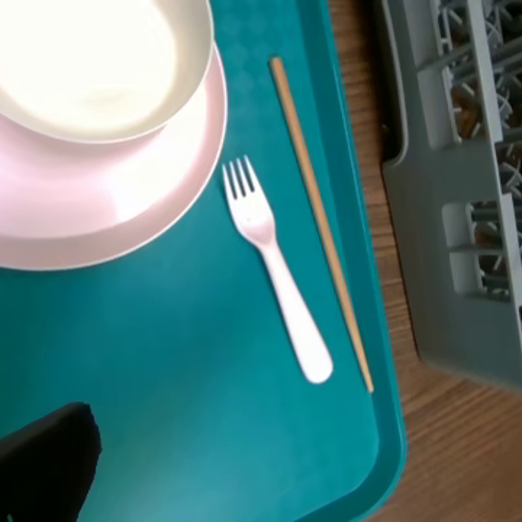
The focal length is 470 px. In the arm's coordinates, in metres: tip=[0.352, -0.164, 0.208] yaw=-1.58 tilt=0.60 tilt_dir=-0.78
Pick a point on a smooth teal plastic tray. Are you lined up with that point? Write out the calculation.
Smooth teal plastic tray: pixel (142, 335)
Spot straight below the gripper: (173, 303)
Error right in the picture ≈ -0.017 m
Error up in the picture ≈ -0.018 m
Picture right, in the arm's axes = (cos(yaw), sin(yaw)) = (cos(-1.58), sin(-1.58)) = (-0.009, -1.000)
Picture up, in the arm's axes = (-sin(yaw), cos(yaw)) = (1.000, -0.009)
Move = error right × picture right + error up × picture up = -0.017 × (-0.009, -1.000) + (-0.018) × (1.000, -0.009) = (-0.018, 0.017) m
New position = tip + move = (0.352, -0.164) + (-0.018, 0.017) = (0.334, -0.147) m
Distance to move = √((-0.018)² + 0.017²) = 0.025 m
Lined up (within 0.02 m)? 0.025 ≥ 0.02, so no
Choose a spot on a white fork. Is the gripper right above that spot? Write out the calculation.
White fork: pixel (253, 215)
Spot straight below the gripper: (173, 303)
Error right in the picture ≈ 0.048 m
Error up in the picture ≈ 0.055 m
Picture right, in the arm's axes = (cos(yaw), sin(yaw)) = (cos(-1.58), sin(-1.58)) = (-0.009, -1.000)
Picture up, in the arm's axes = (-sin(yaw), cos(yaw)) = (1.000, -0.009)
Move = error right × picture right + error up × picture up = 0.048 × (-0.009, -1.000) + 0.055 × (1.000, -0.009) = (0.055, -0.048) m
New position = tip + move = (0.352, -0.164) + (0.055, -0.048) = (0.407, -0.212) m
Distance to move = √(0.055² + (-0.048)²) = 0.073 m
Lined up (within 0.02 m)? 0.073 ≥ 0.02, so no
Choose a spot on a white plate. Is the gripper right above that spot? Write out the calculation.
White plate: pixel (29, 202)
Spot straight below the gripper: (173, 303)
Error right in the picture ≈ -0.075 m
Error up in the picture ≈ 0.058 m
Picture right, in the arm's axes = (cos(yaw), sin(yaw)) = (cos(-1.58), sin(-1.58)) = (-0.009, -1.000)
Picture up, in the arm's axes = (-sin(yaw), cos(yaw)) = (1.000, -0.009)
Move = error right × picture right + error up × picture up = -0.075 × (-0.009, -1.000) + 0.058 × (1.000, -0.009) = (0.059, 0.074) m
New position = tip + move = (0.352, -0.164) + (0.059, 0.074) = (0.411, -0.090) m
Distance to move = √(0.059² + 0.074²) = 0.095 m
Lined up (within 0.02 m)? 0.095 ≥ 0.02, so no
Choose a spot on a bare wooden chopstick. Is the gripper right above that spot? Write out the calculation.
Bare wooden chopstick: pixel (282, 80)
Spot straight below the gripper: (173, 303)
Error right in the picture ≈ 0.067 m
Error up in the picture ≈ 0.142 m
Picture right, in the arm's axes = (cos(yaw), sin(yaw)) = (cos(-1.58), sin(-1.58)) = (-0.009, -1.000)
Picture up, in the arm's axes = (-sin(yaw), cos(yaw)) = (1.000, -0.009)
Move = error right × picture right + error up × picture up = 0.067 × (-0.009, -1.000) + 0.142 × (1.000, -0.009) = (0.141, -0.068) m
New position = tip + move = (0.352, -0.164) + (0.141, -0.068) = (0.493, -0.232) m
Distance to move = √(0.141² + (-0.068)²) = 0.157 m
Lined up (within 0.02 m)? 0.157 ≥ 0.02, so no
